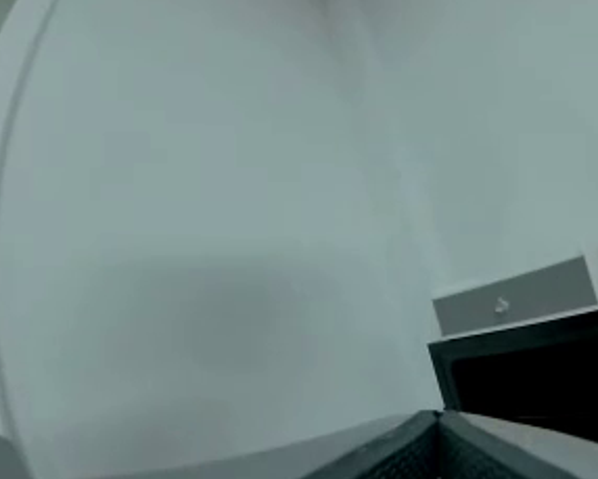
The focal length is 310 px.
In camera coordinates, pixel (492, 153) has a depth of 66 cm.
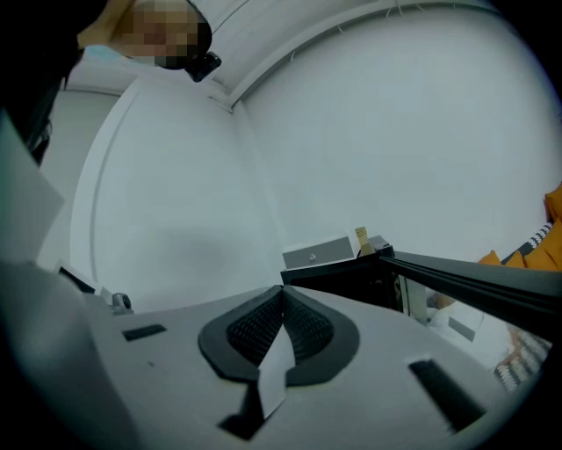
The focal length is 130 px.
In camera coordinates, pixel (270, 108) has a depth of 91 cm.
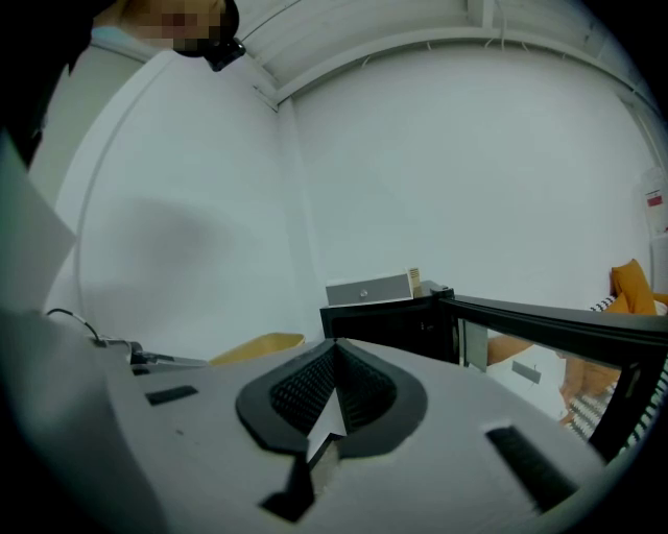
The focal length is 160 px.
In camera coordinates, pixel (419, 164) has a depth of 66 cm.
